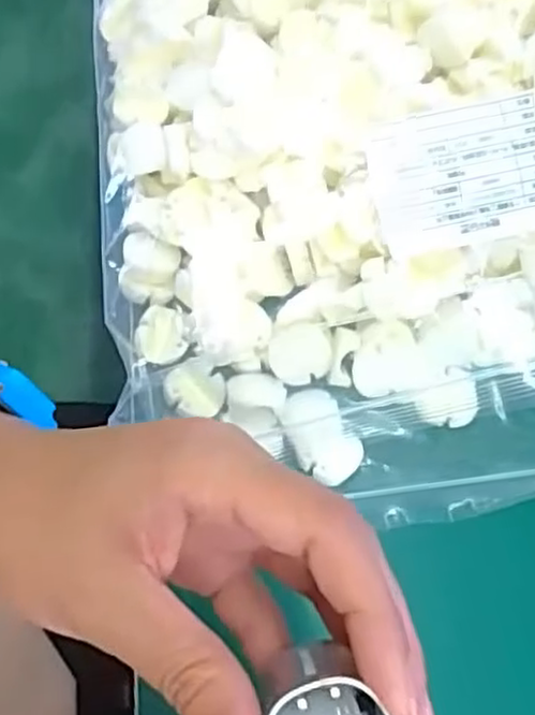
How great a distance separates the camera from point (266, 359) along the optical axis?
1.116ft

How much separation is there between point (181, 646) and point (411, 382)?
0.580ft

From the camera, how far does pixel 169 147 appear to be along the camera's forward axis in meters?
0.34

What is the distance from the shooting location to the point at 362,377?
331mm

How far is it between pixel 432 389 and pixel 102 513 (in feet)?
0.61

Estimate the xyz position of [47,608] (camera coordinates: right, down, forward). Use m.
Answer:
(-0.055, 0.061, 0.197)

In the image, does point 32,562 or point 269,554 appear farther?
point 269,554

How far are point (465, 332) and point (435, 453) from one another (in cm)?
5.5

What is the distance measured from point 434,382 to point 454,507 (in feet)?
0.17

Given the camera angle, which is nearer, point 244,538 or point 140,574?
point 140,574

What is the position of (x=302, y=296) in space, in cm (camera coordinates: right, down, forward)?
(1.5, -2.7, 32.7)

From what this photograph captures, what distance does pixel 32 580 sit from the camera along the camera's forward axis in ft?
0.65

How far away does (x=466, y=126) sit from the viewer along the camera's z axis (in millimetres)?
311

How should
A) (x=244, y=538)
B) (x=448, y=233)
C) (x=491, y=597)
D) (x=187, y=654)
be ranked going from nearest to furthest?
(x=187, y=654) < (x=244, y=538) < (x=448, y=233) < (x=491, y=597)

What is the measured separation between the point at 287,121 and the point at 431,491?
0.17 meters

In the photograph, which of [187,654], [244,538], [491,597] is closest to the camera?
[187,654]

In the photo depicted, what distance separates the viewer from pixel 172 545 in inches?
7.95

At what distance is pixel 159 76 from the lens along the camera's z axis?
1.157 ft

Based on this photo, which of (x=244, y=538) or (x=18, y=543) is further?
(x=244, y=538)

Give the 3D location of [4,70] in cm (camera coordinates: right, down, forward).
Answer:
(-50.8, -55.2, 134.7)

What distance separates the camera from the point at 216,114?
328mm

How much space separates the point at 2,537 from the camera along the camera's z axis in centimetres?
19.8

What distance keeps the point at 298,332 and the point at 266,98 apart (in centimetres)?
10.9
